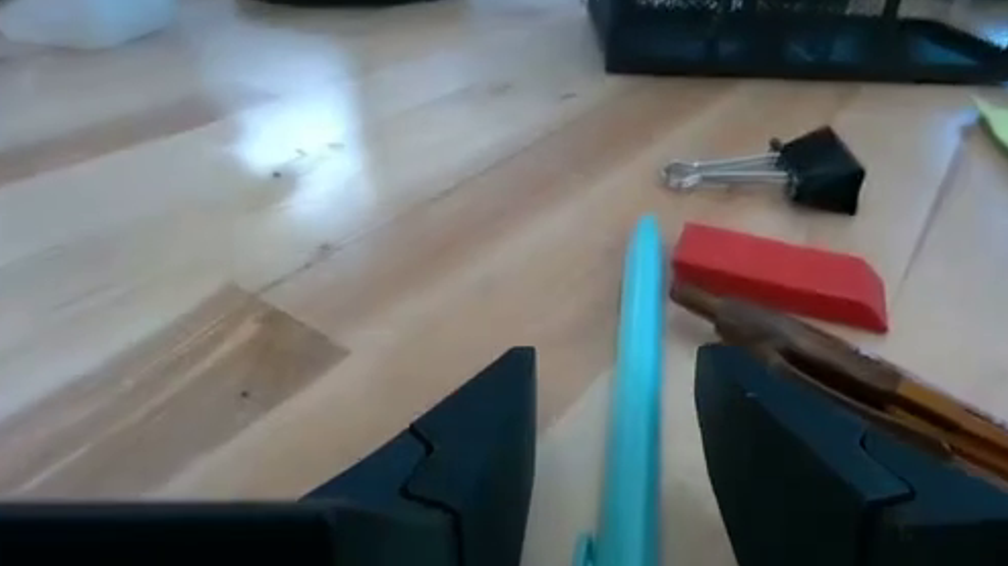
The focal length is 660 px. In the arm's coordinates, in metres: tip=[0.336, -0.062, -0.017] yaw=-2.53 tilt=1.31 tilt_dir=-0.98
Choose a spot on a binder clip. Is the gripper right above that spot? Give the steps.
Binder clip: at (815, 174)
Where the gripper would land: (617, 398)
Error right in the picture ≈ 0.058 m
Error up in the picture ≈ 0.079 m
Picture right, in the arm's axes = (cos(yaw), sin(yaw)) = (cos(-2.53), sin(-2.53)) = (-0.819, -0.574)
Picture up, in the arm's axes = (-sin(yaw), cos(yaw)) = (0.574, -0.819)
Move = error right × picture right + error up × picture up = 0.058 × (-0.819, -0.574) + 0.079 × (0.574, -0.819) = (-0.002, -0.098) m
Goal = tip + move = (0.336, -0.062) + (-0.002, -0.098) = (0.334, -0.160) m
Length of the move = √((-0.002)² + (-0.098)²) = 0.098 m
Lined up (within 0.02 m)? 0.098 ≥ 0.02, so no
